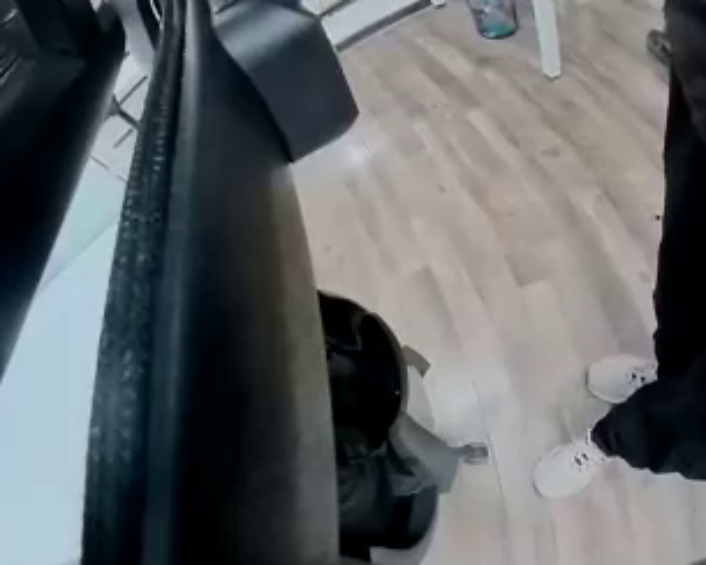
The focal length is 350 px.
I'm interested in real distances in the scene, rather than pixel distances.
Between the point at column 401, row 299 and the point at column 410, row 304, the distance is 0.031 metres.
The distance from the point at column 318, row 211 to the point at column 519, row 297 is 0.729 metres.
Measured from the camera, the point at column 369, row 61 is 1.722 metres away.
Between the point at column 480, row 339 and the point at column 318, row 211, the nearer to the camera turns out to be the point at column 480, row 339.
